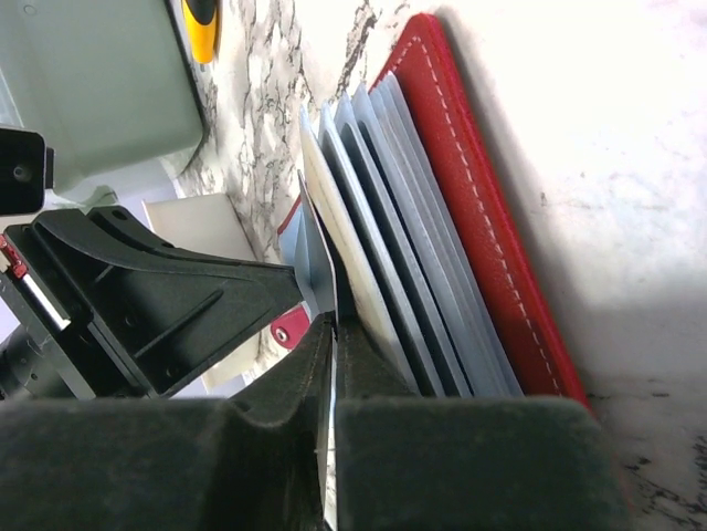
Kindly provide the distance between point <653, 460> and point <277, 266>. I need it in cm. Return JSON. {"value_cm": 15.2}
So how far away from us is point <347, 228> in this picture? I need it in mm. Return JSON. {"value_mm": 102}
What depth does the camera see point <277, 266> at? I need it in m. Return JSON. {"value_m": 0.194}
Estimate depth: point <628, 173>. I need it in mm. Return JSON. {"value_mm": 63}
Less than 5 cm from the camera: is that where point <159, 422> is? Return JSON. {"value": true}
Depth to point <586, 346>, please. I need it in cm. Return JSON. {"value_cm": 7.9}
